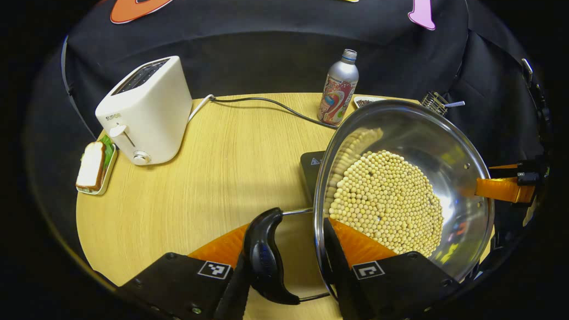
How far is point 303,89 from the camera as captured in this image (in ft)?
1.793

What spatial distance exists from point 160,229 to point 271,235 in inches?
8.47

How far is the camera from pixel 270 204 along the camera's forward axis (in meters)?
0.255

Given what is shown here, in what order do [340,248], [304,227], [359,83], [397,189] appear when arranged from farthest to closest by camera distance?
[359,83] > [304,227] > [397,189] > [340,248]

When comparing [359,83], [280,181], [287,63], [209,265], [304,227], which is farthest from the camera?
[359,83]

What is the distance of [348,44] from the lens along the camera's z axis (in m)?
0.423

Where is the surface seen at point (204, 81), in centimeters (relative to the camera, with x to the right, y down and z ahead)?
(-24.4, -25.8, 43.6)

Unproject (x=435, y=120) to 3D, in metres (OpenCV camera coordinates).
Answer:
(0.203, -0.057, 0.166)

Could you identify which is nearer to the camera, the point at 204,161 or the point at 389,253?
the point at 389,253

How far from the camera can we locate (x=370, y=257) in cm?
7.8

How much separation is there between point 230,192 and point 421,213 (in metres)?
0.276

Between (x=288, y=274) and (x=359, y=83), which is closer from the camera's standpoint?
(x=288, y=274)

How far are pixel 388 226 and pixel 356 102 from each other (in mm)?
361

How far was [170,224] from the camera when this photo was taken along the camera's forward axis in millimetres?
213

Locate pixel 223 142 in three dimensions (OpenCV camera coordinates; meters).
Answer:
(-0.117, -0.036, 0.321)

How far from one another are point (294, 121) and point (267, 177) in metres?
0.159

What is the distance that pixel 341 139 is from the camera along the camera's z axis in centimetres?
14.1

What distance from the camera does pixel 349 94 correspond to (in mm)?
294

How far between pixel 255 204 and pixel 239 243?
14.8 centimetres

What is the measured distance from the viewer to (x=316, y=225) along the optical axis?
0.349 ft

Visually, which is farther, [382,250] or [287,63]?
[287,63]

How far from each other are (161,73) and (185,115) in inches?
5.06

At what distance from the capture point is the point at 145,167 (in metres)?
0.263
